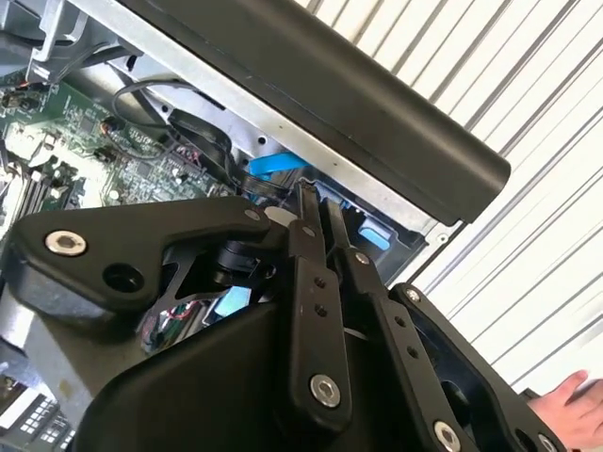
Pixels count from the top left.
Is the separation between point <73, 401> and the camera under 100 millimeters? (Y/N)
Y

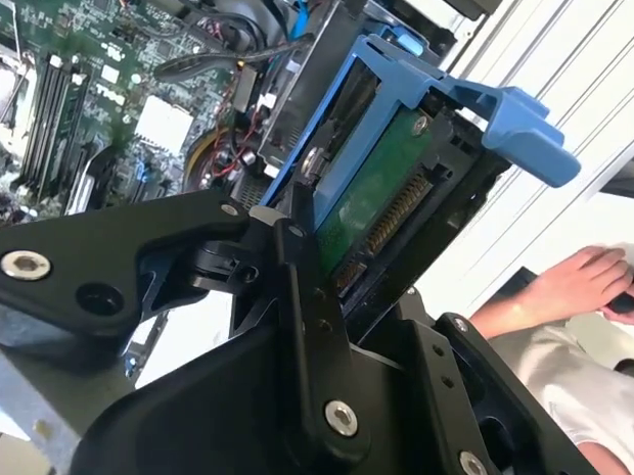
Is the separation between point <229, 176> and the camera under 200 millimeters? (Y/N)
N

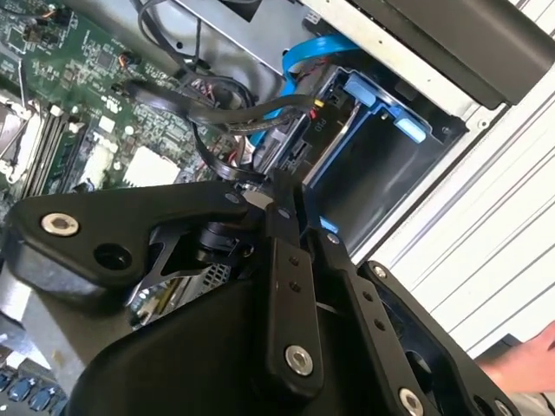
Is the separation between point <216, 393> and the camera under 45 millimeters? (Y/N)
N

